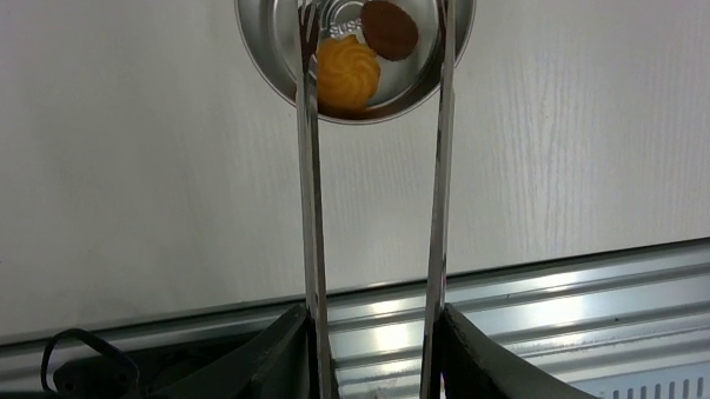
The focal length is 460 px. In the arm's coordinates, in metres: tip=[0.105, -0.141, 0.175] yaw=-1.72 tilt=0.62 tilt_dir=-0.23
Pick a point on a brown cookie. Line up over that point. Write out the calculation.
Brown cookie: pixel (390, 28)
Spot straight below the gripper: (362, 222)
Error right in the image ≈ 0.017 m
Error up in the image ≈ 0.116 m
Image right, in the arm's axes = (cos(yaw), sin(yaw)) = (cos(-1.72), sin(-1.72)) = (-0.149, -0.989)
Image up, in the arm's axes = (-sin(yaw), cos(yaw)) = (0.989, -0.149)
Move = error right × image right + error up × image up = 0.017 × (-0.149, -0.989) + 0.116 × (0.989, -0.149) = (0.112, -0.034) m
Target = tip + move = (0.105, -0.141) + (0.112, -0.034) = (0.217, -0.175) m
Length of the move = √(0.112² + (-0.034)²) = 0.117 m
Lined up before moving (within 0.02 m)? 0.117 ≥ 0.02, so no
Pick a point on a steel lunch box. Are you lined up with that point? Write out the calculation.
Steel lunch box: pixel (264, 32)
Spot straight below the gripper: (362, 222)
Error right in the image ≈ -0.056 m
Error up in the image ≈ 0.117 m
Image right, in the arm's axes = (cos(yaw), sin(yaw)) = (cos(-1.72), sin(-1.72)) = (-0.149, -0.989)
Image up, in the arm's axes = (-sin(yaw), cos(yaw)) = (0.989, -0.149)
Move = error right × image right + error up × image up = -0.056 × (-0.149, -0.989) + 0.117 × (0.989, -0.149) = (0.124, 0.038) m
Target = tip + move = (0.105, -0.141) + (0.124, 0.038) = (0.229, -0.103) m
Length of the move = √(0.124² + 0.038²) = 0.130 m
Lined up (within 0.02 m)? 0.130 ≥ 0.02, so no
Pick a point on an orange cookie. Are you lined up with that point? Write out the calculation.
Orange cookie: pixel (346, 73)
Spot straight below the gripper: (362, 222)
Error right in the image ≈ -0.009 m
Error up in the image ≈ 0.092 m
Image right, in the arm's axes = (cos(yaw), sin(yaw)) = (cos(-1.72), sin(-1.72)) = (-0.149, -0.989)
Image up, in the arm's axes = (-sin(yaw), cos(yaw)) = (0.989, -0.149)
Move = error right × image right + error up × image up = -0.009 × (-0.149, -0.989) + 0.092 × (0.989, -0.149) = (0.092, -0.005) m
Target = tip + move = (0.105, -0.141) + (0.092, -0.005) = (0.197, -0.146) m
Length of the move = √(0.092² + (-0.005)²) = 0.092 m
Lined up (within 0.02 m)? 0.092 ≥ 0.02, so no
